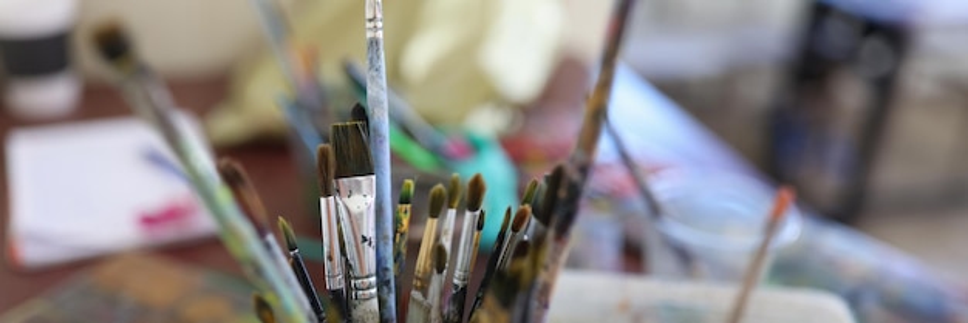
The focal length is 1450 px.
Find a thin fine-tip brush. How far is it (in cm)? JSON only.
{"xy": [401, 234], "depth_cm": 55.6}
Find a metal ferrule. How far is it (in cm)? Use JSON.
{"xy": [359, 223], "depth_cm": 52.7}
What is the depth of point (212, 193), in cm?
50.8
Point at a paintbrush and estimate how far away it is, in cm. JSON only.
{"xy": [259, 218], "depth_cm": 53.3}
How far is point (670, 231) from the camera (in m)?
0.78
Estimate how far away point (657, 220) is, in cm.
78.1
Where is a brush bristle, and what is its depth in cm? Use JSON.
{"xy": [243, 193], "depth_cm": 52.6}
